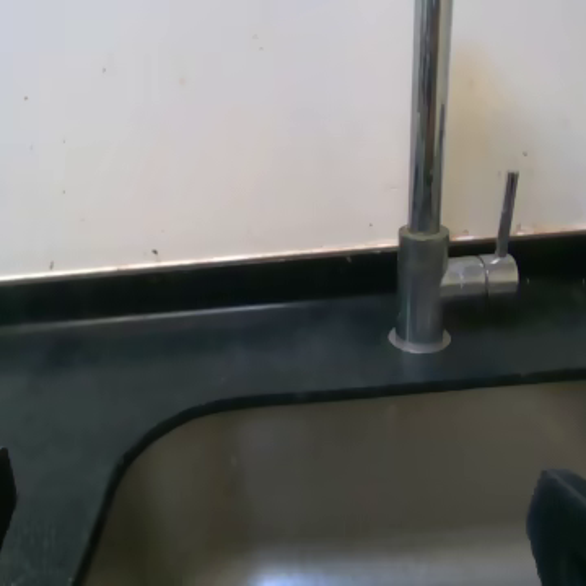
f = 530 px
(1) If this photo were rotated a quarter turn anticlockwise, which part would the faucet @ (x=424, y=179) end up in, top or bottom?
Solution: top
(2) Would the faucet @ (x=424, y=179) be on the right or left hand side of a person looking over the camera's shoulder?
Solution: right
